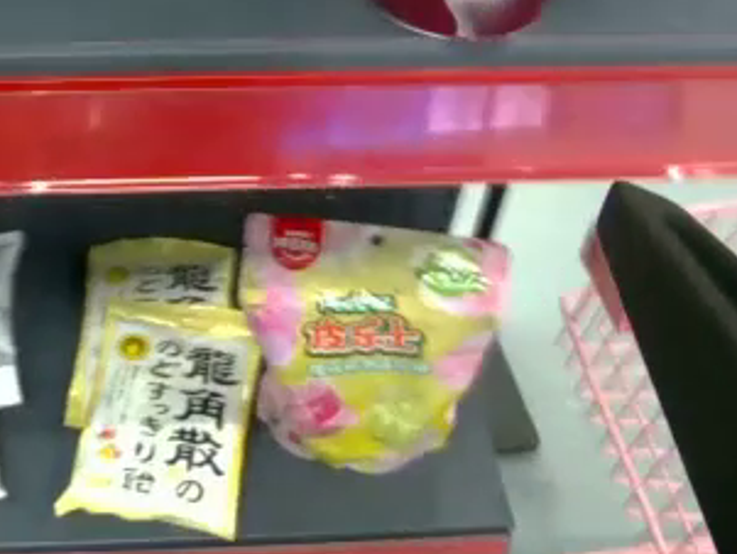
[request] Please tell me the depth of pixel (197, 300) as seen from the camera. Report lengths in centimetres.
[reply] 68.4 centimetres.
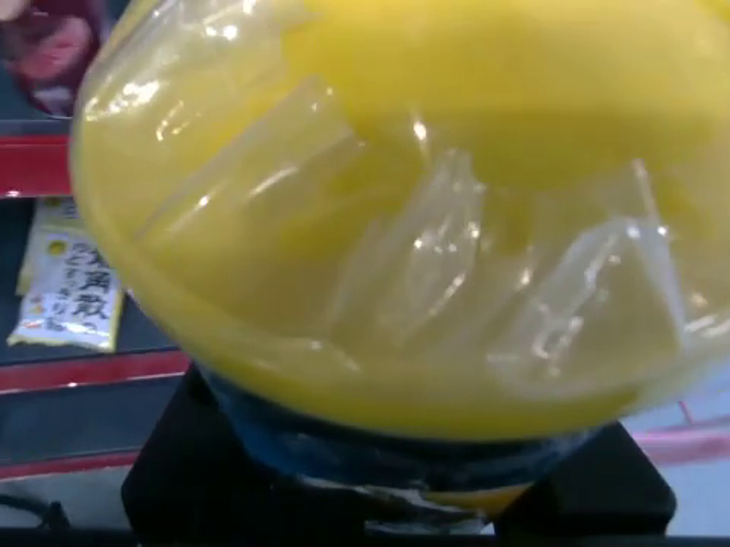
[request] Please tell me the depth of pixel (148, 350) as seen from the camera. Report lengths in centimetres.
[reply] 66.2 centimetres.
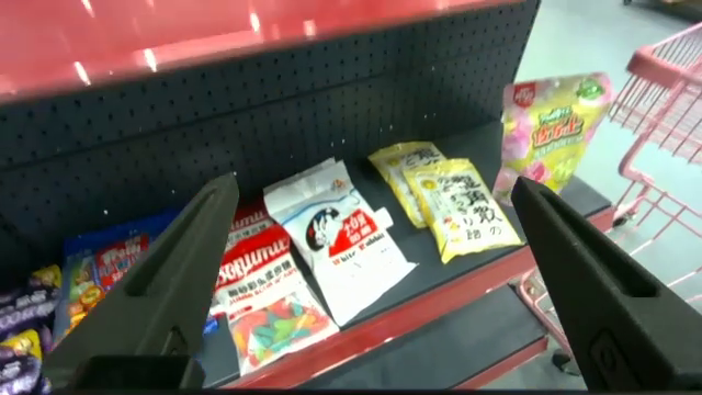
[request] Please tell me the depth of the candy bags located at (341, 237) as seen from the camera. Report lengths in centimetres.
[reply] 51.4 centimetres.
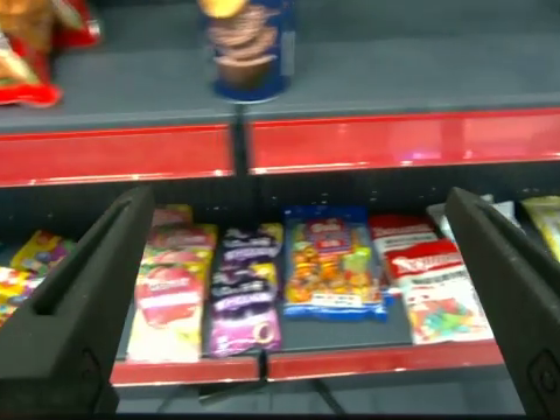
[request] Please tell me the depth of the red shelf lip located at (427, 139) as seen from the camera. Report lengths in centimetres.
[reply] 29.8 centimetres.
